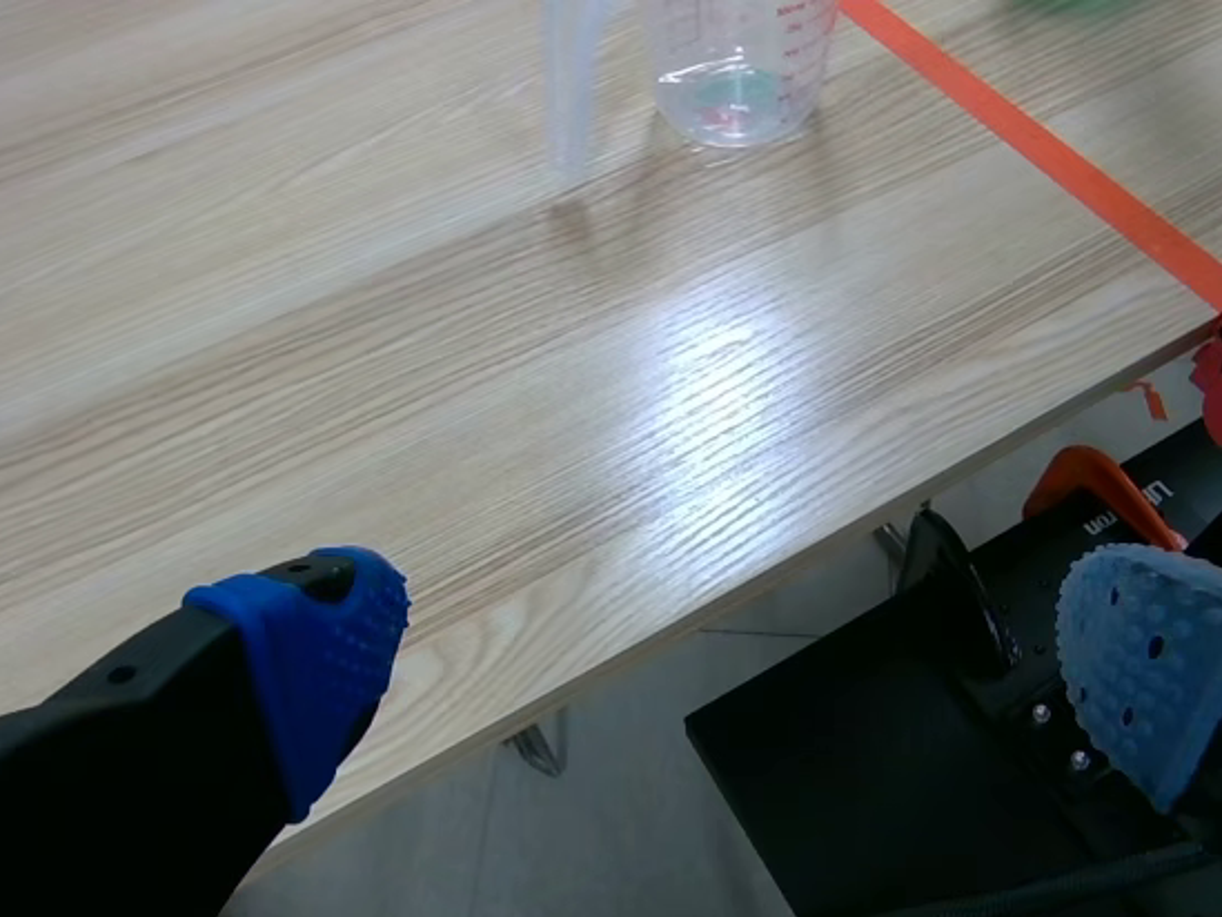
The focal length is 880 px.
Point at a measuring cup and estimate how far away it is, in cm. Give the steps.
Location: (737, 65)
Edge pixels: (655, 73), (822, 73)
Apparent span = 822 - 655 = 167 px
Actual span ≈ 7.0 cm
Distance from the camera = focal length · actual span / apparent span = 880 · 7.0 / 167 = 36.9 cm
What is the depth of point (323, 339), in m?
0.347
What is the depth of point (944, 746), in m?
0.480
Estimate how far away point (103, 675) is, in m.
0.075
